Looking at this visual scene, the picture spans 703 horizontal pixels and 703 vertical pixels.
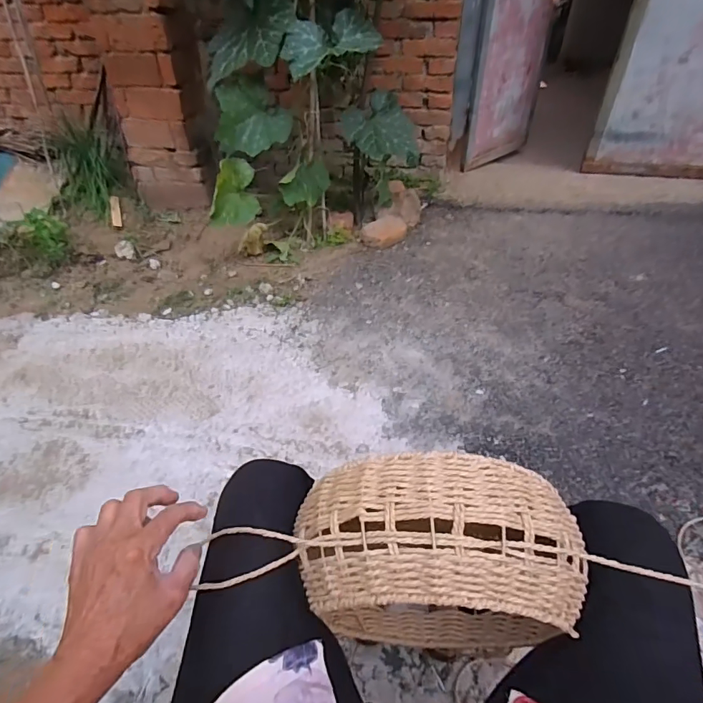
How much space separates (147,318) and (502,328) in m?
1.221

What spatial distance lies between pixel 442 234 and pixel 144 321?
1.271 meters

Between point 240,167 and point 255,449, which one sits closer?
point 255,449

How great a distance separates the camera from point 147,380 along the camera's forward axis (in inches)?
50.72

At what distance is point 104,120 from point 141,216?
1.644 feet

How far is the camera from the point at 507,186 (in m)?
2.301

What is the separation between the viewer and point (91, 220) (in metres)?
2.072

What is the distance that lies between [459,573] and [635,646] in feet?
0.772

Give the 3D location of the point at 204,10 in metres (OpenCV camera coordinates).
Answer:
(-0.668, -1.549, 1.904)

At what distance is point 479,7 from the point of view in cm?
186.4

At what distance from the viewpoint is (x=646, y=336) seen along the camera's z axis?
1.456m

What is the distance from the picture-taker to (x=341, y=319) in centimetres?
147.7

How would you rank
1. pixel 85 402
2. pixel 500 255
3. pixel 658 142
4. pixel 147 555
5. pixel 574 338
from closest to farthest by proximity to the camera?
pixel 147 555 → pixel 85 402 → pixel 574 338 → pixel 500 255 → pixel 658 142

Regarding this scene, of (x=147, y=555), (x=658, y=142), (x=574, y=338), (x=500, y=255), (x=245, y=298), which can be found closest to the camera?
(x=147, y=555)

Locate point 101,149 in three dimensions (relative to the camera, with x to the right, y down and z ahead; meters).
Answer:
(-1.218, -0.983, 2.078)

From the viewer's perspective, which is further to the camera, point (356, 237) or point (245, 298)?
point (356, 237)

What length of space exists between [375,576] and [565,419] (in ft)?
3.169

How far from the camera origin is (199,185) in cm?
205.8

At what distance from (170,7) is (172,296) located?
1.236 metres

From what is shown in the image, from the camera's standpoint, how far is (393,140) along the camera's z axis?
1.746m

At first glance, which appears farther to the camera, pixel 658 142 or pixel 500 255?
pixel 658 142

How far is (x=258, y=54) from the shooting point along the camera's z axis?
143.6 centimetres

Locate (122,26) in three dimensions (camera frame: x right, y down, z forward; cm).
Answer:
(-93.0, -132.0, 170.7)
